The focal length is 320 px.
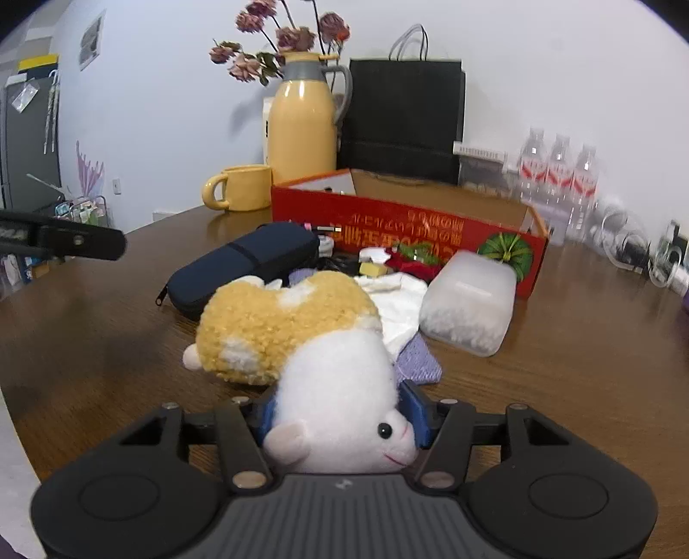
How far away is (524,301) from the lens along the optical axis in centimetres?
29.7

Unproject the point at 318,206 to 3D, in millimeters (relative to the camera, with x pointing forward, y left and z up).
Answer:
(357, 31, 120)

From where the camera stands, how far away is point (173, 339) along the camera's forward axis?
0.713 ft

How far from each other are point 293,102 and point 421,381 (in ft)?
1.779

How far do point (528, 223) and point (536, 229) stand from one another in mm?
84

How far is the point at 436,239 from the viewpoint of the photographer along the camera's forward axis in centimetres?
31.4

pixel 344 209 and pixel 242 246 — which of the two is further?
pixel 344 209

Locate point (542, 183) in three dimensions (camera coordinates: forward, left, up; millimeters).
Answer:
(539, -413, 266)

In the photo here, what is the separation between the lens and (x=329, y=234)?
369mm

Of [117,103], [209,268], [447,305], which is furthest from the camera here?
[117,103]

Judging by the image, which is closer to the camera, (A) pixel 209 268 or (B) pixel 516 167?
(A) pixel 209 268

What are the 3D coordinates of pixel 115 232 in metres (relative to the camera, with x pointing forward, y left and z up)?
(0.145, 0.132, 0.044)

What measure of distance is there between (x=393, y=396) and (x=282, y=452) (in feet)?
0.146

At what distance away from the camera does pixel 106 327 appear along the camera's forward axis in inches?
8.83

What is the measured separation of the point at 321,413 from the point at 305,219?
0.313 meters

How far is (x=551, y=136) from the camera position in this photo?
51.6 cm

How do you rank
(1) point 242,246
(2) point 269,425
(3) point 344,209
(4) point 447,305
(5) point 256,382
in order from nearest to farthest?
(2) point 269,425 → (5) point 256,382 → (4) point 447,305 → (1) point 242,246 → (3) point 344,209

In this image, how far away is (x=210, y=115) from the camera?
2.818ft

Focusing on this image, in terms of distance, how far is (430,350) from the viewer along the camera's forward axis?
0.220 metres

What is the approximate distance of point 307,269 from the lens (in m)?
0.289

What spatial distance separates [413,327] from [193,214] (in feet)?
1.605

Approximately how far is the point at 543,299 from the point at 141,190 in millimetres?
1541

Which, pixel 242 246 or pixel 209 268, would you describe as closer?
pixel 209 268
